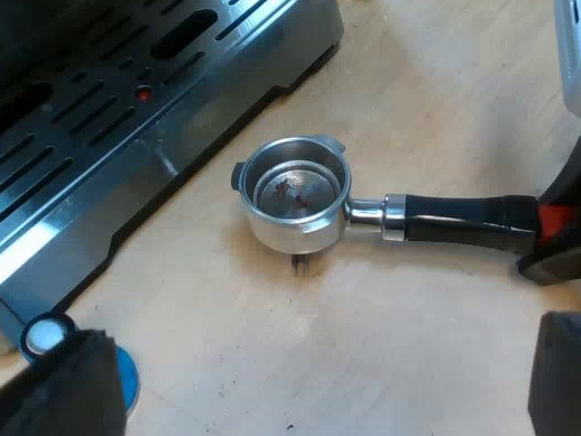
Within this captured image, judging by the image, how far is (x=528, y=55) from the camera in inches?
19.80

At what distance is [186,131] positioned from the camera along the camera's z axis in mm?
407

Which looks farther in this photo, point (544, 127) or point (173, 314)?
point (544, 127)

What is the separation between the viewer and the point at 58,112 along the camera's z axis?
40.6 centimetres

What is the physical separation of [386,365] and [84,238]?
0.580 ft

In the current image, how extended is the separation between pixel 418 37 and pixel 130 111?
236mm

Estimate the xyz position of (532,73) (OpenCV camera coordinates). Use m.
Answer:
(0.175, -0.105, 0.491)

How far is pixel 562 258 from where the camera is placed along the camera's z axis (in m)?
0.344

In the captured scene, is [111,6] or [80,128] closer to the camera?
[80,128]

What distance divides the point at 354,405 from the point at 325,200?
0.110m

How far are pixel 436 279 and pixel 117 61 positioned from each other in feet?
0.780

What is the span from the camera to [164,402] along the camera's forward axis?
357mm

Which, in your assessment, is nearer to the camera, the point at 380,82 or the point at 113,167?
the point at 113,167

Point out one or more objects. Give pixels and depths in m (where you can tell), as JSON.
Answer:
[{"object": "table", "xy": [445, 79], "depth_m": 0.492}, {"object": "espresso machine", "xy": [109, 123], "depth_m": 0.399}, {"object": "glossy black handle", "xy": [463, 220], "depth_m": 0.360}, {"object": "tamper", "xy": [128, 376]}, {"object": "holder", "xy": [291, 192], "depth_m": 0.374}]

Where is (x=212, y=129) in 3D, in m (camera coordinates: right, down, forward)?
(-0.048, -0.055, 0.425)

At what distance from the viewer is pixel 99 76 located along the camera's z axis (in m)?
0.422

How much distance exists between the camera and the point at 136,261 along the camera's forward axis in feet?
1.344

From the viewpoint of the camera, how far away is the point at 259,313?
386 mm
